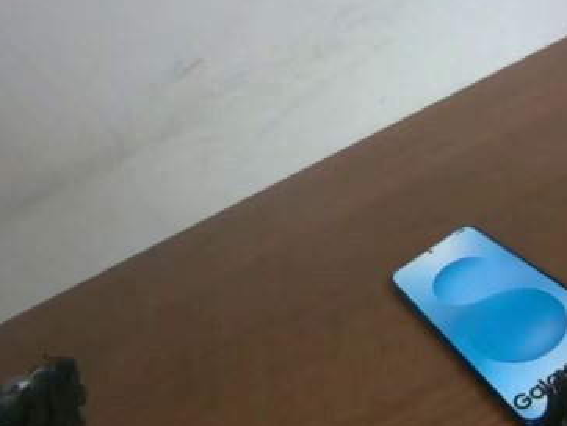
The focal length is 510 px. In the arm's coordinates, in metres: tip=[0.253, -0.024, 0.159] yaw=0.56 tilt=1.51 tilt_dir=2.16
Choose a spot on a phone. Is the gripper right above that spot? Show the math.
Phone: pixel (523, 329)
Going straight down, the gripper lands: below the image
Offset right in the image: about 0.047 m
Offset up in the image: about 0.152 m
Image right, in the arm's axes = (cos(yaw), sin(yaw)) = (cos(0.56), sin(0.56)) = (0.847, 0.531)
Image up, in the arm's axes = (-sin(yaw), cos(yaw)) = (-0.531, 0.847)
Move = offset right * image right + offset up * image up = 0.047 * (0.847, 0.531) + 0.152 * (-0.531, 0.847) = (-0.041, 0.154) m
New position = tip + move = (0.253, -0.024) + (-0.041, 0.154) = (0.212, 0.130) m
Distance to move = sqrt((-0.041)^2 + 0.154^2) = 0.159 m
Lined up (within 0.02 m)? 0.159 >= 0.02, so no
